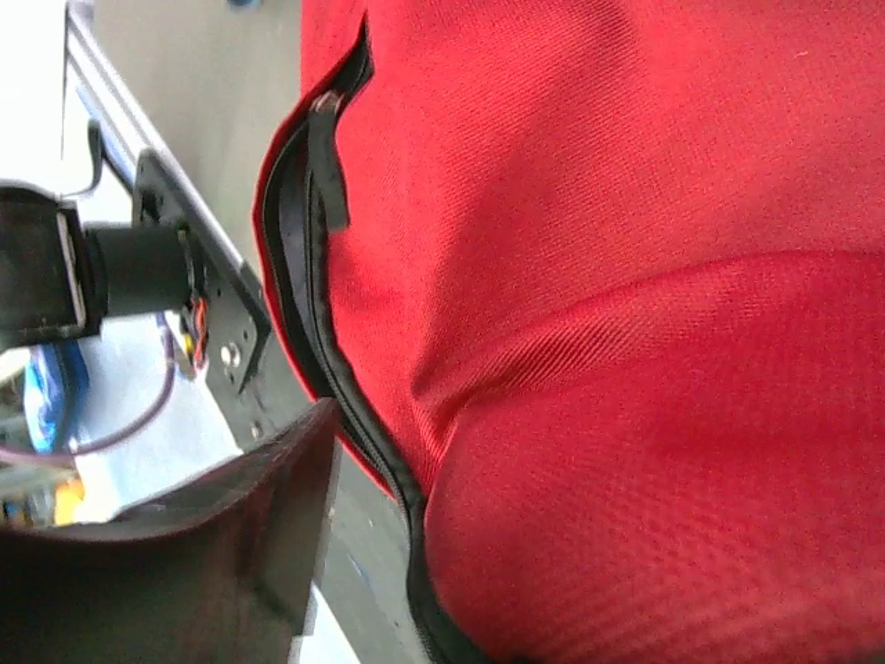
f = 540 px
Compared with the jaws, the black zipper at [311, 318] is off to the left.
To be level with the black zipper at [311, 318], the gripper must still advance 5.3 centimetres.
